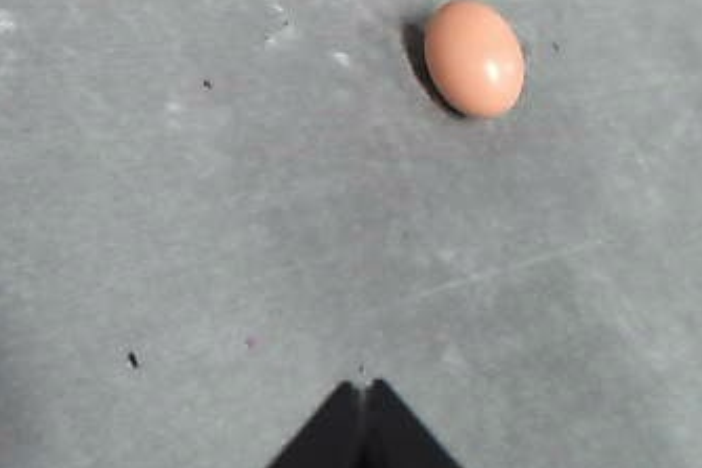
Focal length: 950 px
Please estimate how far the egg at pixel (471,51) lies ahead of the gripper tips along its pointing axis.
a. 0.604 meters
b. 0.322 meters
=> b
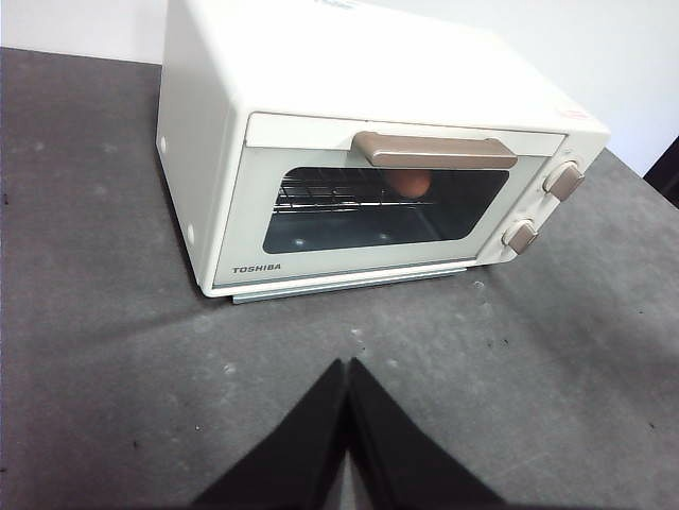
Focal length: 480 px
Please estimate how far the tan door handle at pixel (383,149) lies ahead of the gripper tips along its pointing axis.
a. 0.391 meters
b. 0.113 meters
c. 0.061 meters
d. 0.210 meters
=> d
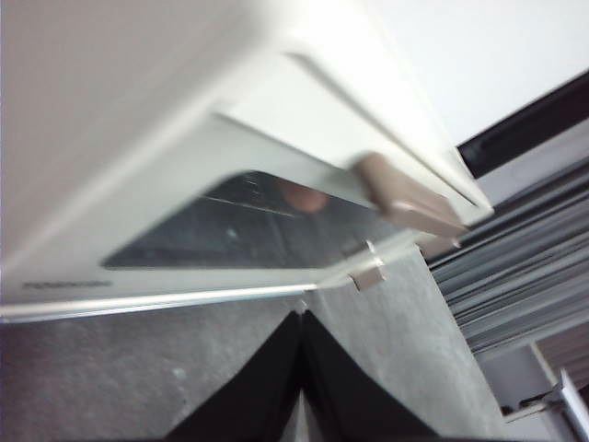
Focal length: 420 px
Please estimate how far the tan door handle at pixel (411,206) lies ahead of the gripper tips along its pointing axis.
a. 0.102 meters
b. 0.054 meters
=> b
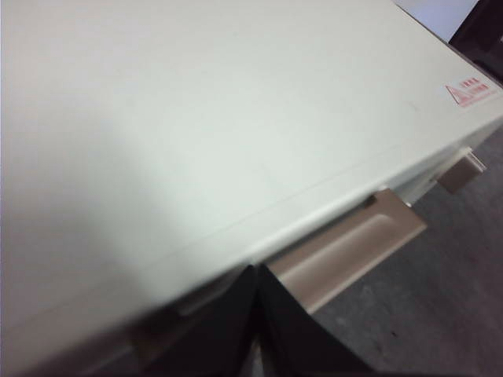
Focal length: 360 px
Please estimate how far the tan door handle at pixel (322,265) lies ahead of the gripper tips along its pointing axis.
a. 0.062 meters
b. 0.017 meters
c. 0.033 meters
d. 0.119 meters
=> b
